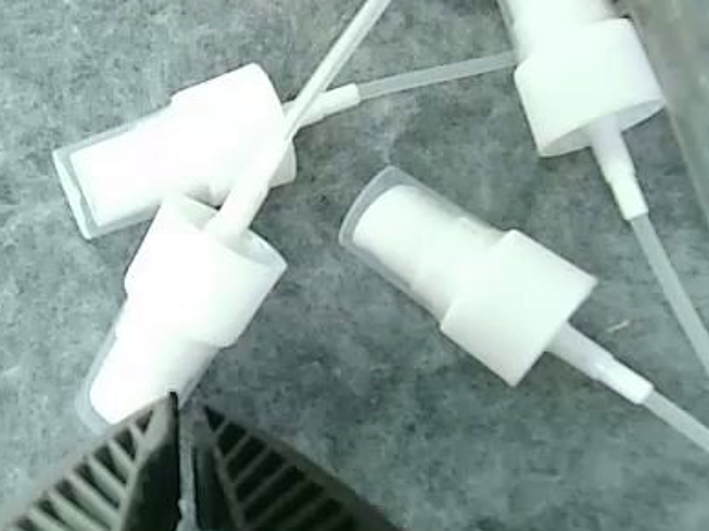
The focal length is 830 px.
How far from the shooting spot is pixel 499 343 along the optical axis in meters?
0.136

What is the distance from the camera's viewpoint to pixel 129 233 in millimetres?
153

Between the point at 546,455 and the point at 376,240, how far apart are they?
0.049 m

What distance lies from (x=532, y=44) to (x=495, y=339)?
53 millimetres

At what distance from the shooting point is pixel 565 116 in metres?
0.147

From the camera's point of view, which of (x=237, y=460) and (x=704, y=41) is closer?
(x=237, y=460)

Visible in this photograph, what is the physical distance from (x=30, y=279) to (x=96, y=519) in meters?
0.061

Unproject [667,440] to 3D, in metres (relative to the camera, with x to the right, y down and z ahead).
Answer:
(0.055, 0.031, 0.153)

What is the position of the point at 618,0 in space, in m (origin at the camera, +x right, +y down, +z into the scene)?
(0.048, -0.049, 0.166)

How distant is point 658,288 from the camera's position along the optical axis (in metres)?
0.157

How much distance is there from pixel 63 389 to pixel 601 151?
10.3 cm

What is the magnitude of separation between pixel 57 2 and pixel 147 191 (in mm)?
47

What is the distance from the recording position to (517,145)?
16.1cm

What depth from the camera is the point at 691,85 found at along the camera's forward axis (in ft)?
0.535

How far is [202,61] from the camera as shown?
0.160 meters

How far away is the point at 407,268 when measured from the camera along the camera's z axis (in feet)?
0.469

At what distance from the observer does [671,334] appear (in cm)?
15.6

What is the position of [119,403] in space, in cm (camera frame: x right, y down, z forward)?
(-4.0, 2.3, 13.7)
